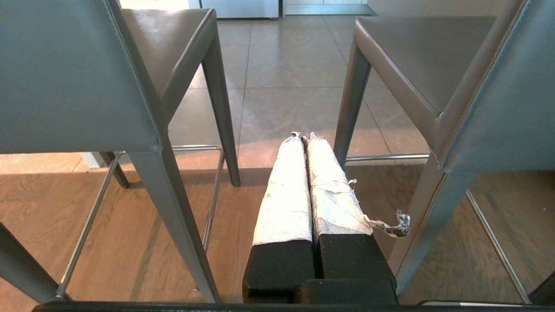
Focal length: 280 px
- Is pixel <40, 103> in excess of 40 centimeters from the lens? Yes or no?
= No.
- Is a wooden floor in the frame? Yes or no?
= Yes.
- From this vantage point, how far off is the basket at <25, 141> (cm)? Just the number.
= Not in this picture.
